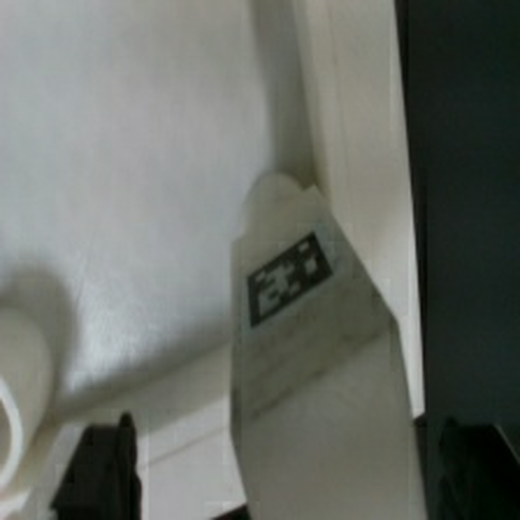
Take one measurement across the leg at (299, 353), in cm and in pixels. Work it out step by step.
Real size ≈ 3.3 cm
Edges: (234, 363), (397, 340)
Apparent size = √((397 − 234)² + (363 − 340)²) = 165 px
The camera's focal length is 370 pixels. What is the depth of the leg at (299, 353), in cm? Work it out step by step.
Depth = focal length × real size ÷ apparent size = 370 × 3.3 ÷ 165 = 7.4 cm
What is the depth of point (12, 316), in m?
0.144
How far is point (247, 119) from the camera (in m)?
0.142
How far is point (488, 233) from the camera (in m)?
0.162
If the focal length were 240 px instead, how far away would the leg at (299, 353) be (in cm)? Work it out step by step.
Depth = focal length × real size ÷ apparent size = 240 × 3.3 ÷ 165 = 4.8 cm
